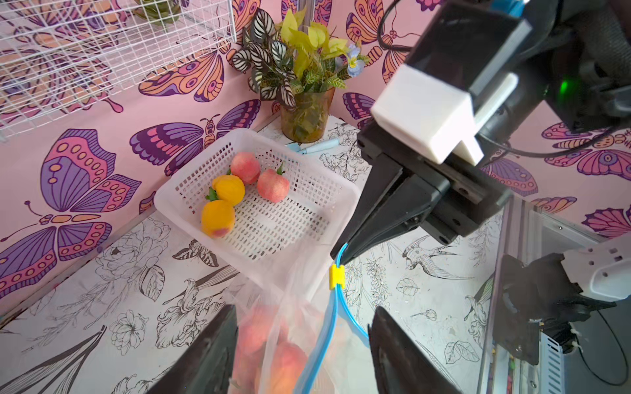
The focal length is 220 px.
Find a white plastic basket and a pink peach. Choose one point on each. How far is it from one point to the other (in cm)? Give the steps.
White plastic basket: pixel (312, 215), depth ≈ 54.1 cm
Pink peach: pixel (272, 186), depth ≈ 49.9 cm
Gap across the image ≈ 11.1 cm
Depth gap = 54.1 − 49.9 = 4.2 cm
Straight-line distance = √(gap across the image² + depth gap²) = √(11.1² + 4.2²) = 11.9 cm
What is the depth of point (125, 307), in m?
0.403
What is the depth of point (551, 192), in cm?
57.3
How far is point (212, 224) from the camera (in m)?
0.438
